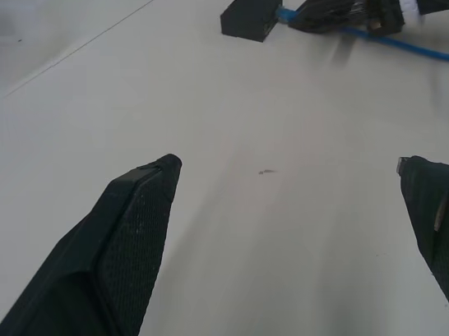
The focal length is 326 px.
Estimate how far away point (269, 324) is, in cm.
14.5
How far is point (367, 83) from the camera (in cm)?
25.8
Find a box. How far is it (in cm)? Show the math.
Position in the image: (251, 15)
Opposite edges: (224, 10), (278, 21)
Apparent size = √((278 − 224)² + (21 − 10)²) = 55 px
Actual size ≈ 5.3 cm
Depth = focal length × actual size / apparent size = 326 × 5.3 / 55 = 31.4 cm
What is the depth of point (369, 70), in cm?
26.8
